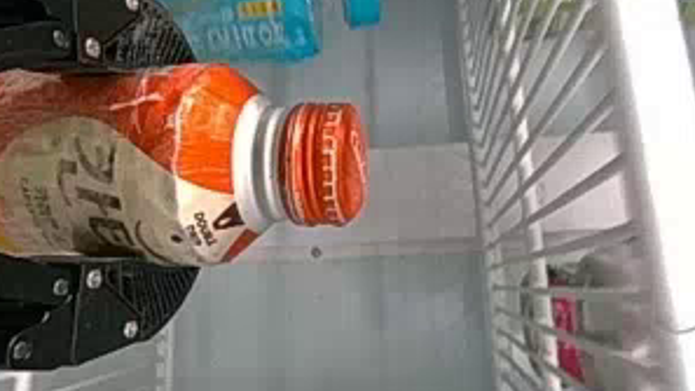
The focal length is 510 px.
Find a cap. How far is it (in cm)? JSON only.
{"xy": [324, 143], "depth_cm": 13.2}
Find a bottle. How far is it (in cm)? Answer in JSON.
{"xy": [148, 165], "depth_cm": 12.9}
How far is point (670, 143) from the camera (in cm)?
10.6
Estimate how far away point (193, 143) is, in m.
0.13
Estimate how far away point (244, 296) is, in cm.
46.3
